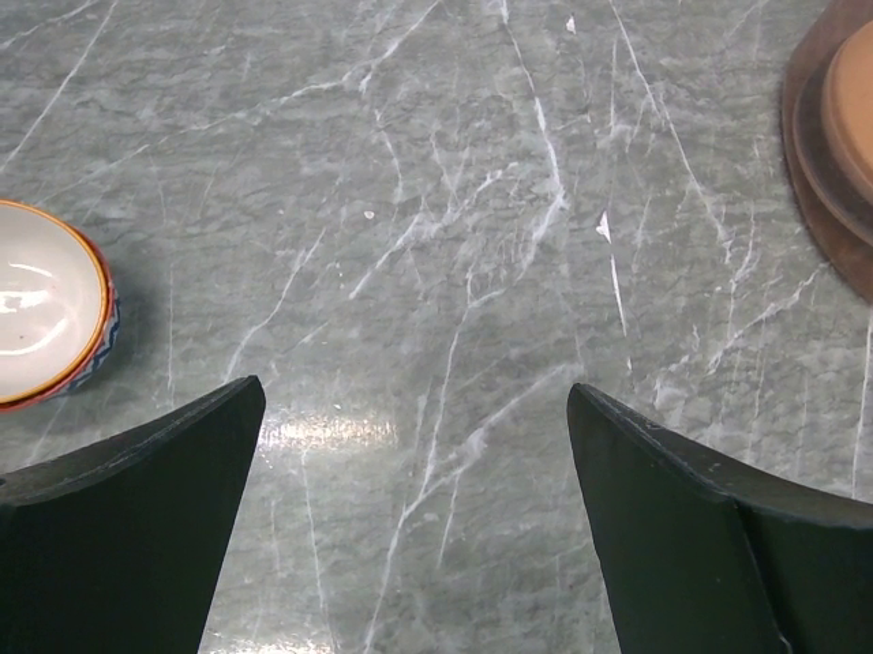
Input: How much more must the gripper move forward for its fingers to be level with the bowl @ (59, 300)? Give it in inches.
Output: ~5.2 in
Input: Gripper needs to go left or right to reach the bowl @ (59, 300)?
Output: Left
